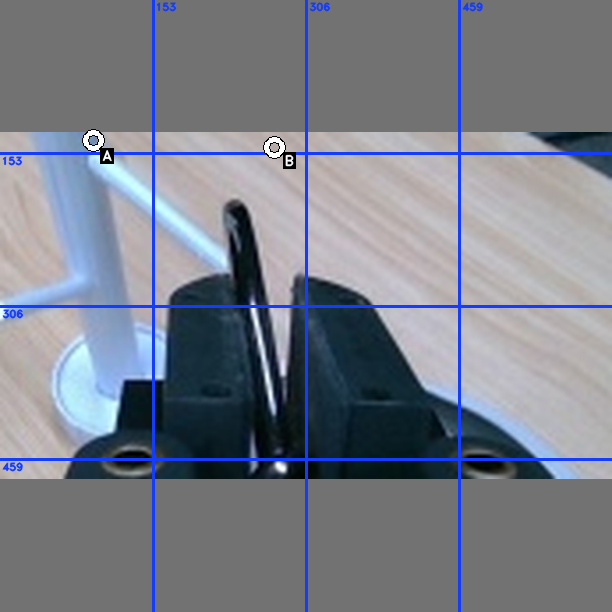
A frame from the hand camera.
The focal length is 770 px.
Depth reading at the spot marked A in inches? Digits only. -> 8.7
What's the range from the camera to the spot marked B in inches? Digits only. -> 17.2
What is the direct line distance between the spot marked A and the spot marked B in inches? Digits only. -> 8.8
